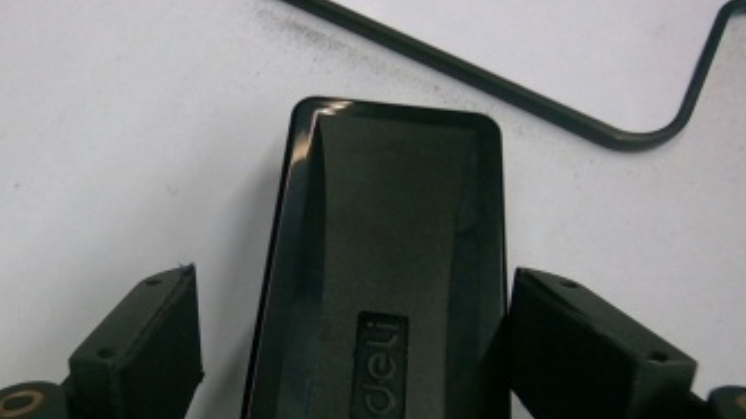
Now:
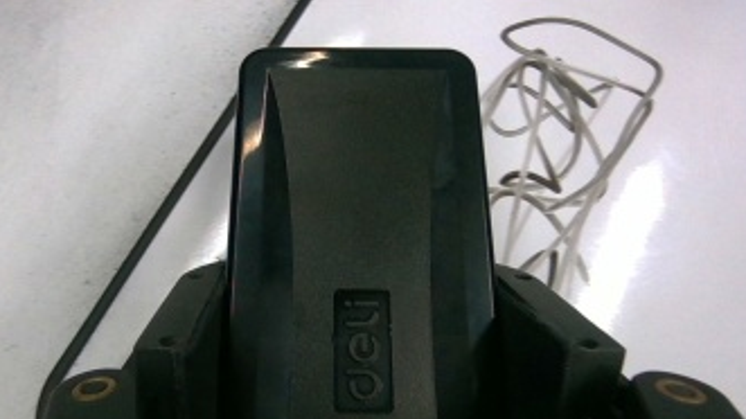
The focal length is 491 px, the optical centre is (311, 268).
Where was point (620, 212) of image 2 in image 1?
out of view
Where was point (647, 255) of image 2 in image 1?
out of view
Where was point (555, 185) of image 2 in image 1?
out of view
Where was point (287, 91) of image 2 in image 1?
moved
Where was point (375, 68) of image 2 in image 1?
moved
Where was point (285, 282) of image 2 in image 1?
moved
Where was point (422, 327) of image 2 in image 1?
moved
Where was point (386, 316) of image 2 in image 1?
moved
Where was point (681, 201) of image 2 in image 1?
out of view
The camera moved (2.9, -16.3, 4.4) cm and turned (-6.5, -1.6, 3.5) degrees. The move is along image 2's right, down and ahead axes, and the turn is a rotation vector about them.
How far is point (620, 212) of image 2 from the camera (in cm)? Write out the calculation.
In image 1: out of view, so can't triangulate
Depth by eye ~ 12.1 cm
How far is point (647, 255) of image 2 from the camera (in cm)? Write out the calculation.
In image 1: out of view, so can't triangulate
Depth by eye ~ 11.8 cm
